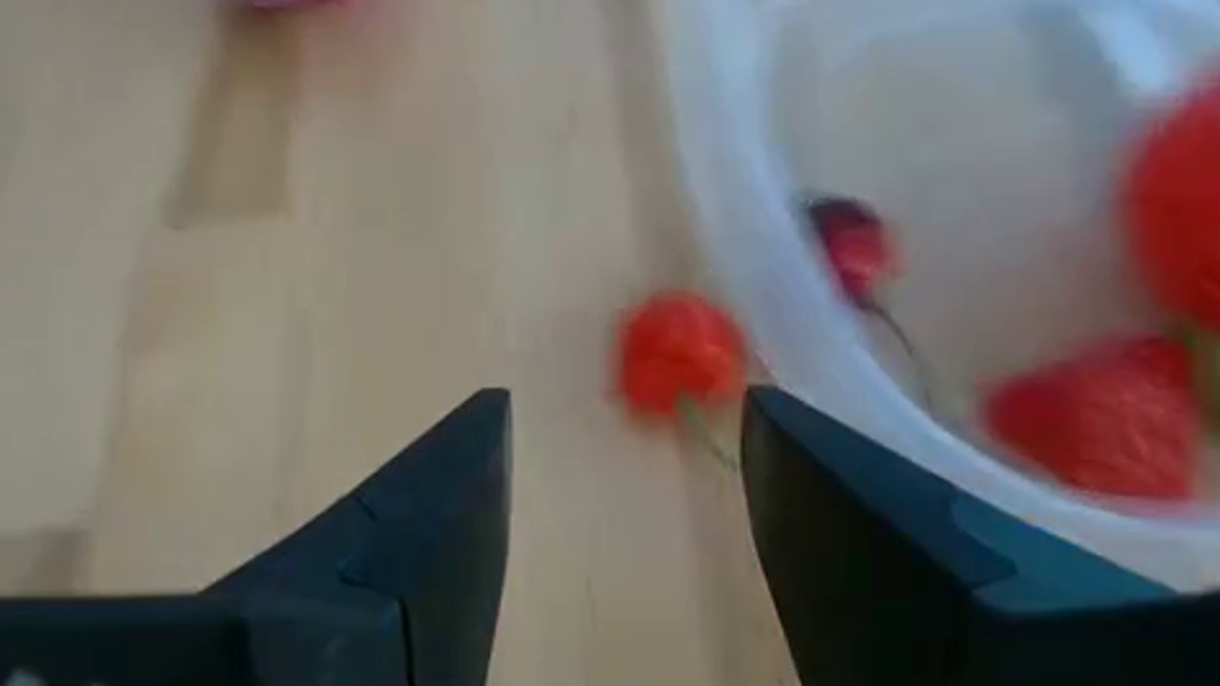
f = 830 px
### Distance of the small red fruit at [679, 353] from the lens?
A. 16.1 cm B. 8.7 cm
A. 16.1 cm

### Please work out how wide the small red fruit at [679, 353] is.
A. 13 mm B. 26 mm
B. 26 mm

